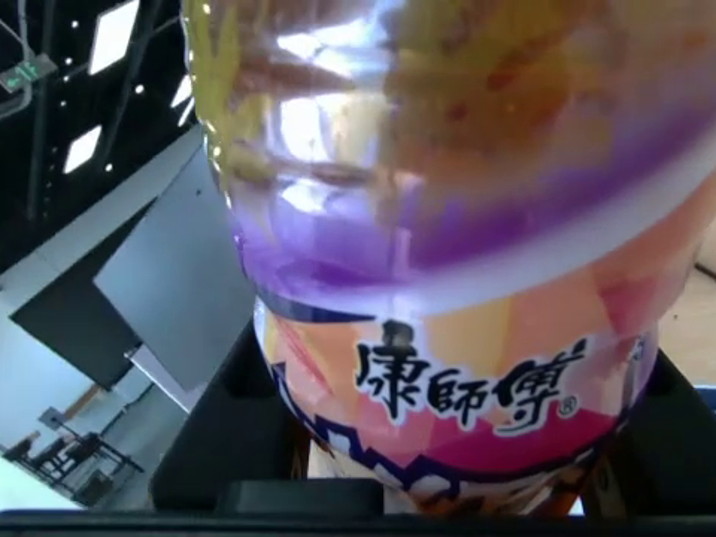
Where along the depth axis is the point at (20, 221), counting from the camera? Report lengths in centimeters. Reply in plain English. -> Relative to the camera, the point at (20, 221) sits at a depth of 515.0cm.
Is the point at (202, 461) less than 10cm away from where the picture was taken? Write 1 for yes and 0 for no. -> 1
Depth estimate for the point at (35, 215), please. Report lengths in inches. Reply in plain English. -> The range from the camera to the point at (35, 215) is 207.0in.
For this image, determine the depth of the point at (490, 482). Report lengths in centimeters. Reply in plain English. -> In camera coordinates, the point at (490, 482) has a depth of 7.1cm.
